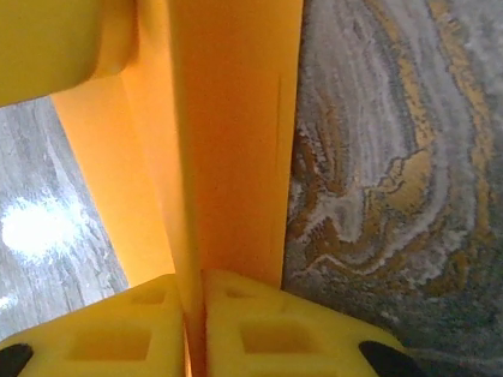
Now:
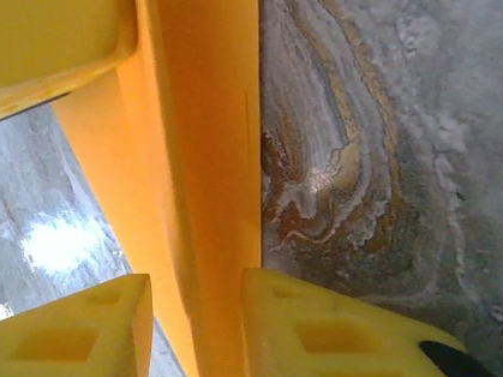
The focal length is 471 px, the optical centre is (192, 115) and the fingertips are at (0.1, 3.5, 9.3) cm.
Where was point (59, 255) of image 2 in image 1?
[36, 245]
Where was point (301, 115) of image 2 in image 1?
[353, 111]
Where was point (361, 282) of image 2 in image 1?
[416, 331]
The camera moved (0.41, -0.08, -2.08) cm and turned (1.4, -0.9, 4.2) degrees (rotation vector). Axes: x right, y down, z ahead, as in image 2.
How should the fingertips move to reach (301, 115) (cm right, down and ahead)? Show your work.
Same point in image 1: (353, 111)
Lens distortion: small
Without the rotation = (353, 111) rotated by (-1.4, 0.9, -4.2) degrees = (361, 110)
Parallax in x = 361 - 301 = 60 px
Pixels from centre = 361 - 192 = 169 px
Depth = (focal length · move right - pixels from centre · move ahead) / parallax = (471 · 0.41 - 169 · (-2.08)) / 60 = (193.11 - (-351.52)) / 60 = 544.63 / 60 = 9.1 cm
Right of the camera = (x - centre x) · depth / focal length = (301 - 192) · 9.1 / 471 = 2.1 cm
Down from the camera = (y - centre y) · depth / focal length = (115 - 115) · 9.1 / 471 = 0.0 cm
Offset = (right, down, depth) - fingertips = (2.1, 0.0, 9.1) - (0.1, 3.5, 9.3) = (2.0, -3.5, -0.2) cm
Would the fingertips close on that exact spot? no
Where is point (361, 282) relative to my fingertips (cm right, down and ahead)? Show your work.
Same point in image 1: (416, 331)
Lens distortion: small
Without the rotation = (416, 331) rotated by (-1.4, 0.9, -4.2) degrees = (444, 329)
Parallax in x = 444 - 361 = 83 px
Pixels from centre = 444 - 192 = 252 px
Depth = (focal length · move right - pixels from centre · move ahead) / parallax = (471 · 0.41 - 252 · (-2.08)) / 83 = (193.11 - (-524.16)) / 83 = 717.27 / 83 = 8.6 cm
Right of the camera = (x - centre x) · depth / focal length = (361 - 192) · 8.6 / 471 = 3.1 cm
Down from the camera = (y - centre y) · depth / focal length = (282 - 115) · 8.6 / 471 = 3.0 cm
Offset = (right, down, depth) - fingertips = (3.1, 3.0, 8.6) - (0.1, 3.5, 9.3) = (3.0, -0.5, -0.7) cm
Would the fingertips close on that exact spot? maybe
